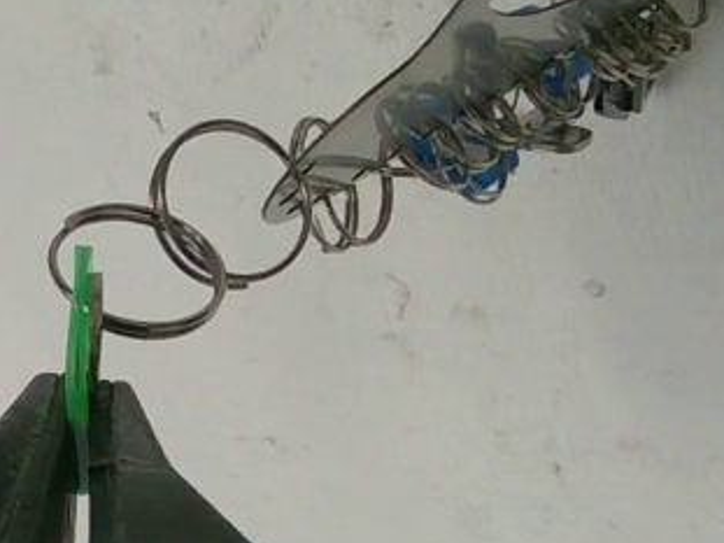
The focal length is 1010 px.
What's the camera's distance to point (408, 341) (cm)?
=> 41
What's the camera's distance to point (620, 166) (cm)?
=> 33
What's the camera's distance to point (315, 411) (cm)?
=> 46
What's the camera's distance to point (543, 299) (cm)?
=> 36
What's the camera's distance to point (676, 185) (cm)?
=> 32
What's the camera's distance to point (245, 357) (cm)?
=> 47
